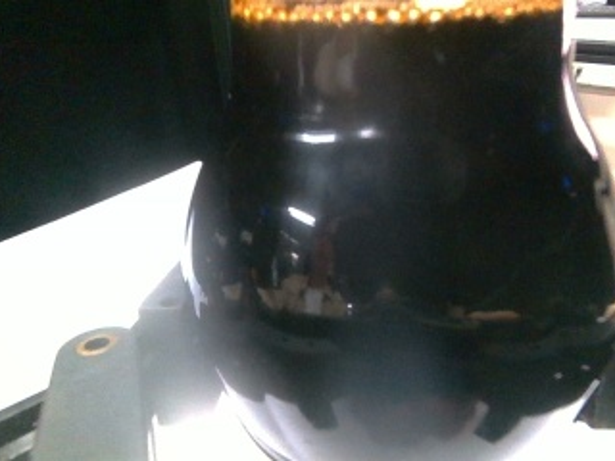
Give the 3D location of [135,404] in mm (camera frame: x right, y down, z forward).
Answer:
(-22, 22, 55)

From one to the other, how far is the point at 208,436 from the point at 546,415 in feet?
0.63

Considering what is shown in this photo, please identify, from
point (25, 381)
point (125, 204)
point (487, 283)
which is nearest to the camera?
point (487, 283)

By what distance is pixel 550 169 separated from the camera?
5.1 cm

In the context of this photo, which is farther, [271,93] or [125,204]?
[125,204]

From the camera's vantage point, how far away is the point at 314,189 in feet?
0.17

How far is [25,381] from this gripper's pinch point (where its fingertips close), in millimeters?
247

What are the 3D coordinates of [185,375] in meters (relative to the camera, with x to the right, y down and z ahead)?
(-0.022, 0.027, 0.079)

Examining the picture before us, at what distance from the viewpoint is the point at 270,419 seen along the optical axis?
2.73 inches

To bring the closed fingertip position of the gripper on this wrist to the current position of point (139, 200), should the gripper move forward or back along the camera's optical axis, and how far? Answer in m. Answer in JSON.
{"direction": "forward", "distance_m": 0.344}

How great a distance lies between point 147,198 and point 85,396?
0.43 metres

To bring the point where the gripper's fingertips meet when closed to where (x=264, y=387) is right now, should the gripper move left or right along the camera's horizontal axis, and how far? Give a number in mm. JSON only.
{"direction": "left", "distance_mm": 24}

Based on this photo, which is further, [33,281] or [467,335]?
[33,281]

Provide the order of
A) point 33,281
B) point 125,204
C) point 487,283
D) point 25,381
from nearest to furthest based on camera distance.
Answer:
point 487,283 → point 25,381 → point 33,281 → point 125,204

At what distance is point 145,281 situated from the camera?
1.089 feet

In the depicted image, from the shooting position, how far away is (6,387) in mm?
254

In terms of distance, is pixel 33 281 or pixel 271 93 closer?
pixel 271 93

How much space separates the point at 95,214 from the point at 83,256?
7.9 cm

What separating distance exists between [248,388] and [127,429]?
0.02 m

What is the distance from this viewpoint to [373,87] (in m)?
0.05

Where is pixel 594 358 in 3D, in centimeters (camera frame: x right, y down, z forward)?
(4.5, 2.0, 6.1)

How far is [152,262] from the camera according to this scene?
354mm

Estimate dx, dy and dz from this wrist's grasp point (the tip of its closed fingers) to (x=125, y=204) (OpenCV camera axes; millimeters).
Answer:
(-205, -33, 337)

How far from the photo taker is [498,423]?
61 mm

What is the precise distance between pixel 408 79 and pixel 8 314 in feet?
1.16

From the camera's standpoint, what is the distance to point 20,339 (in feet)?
0.94
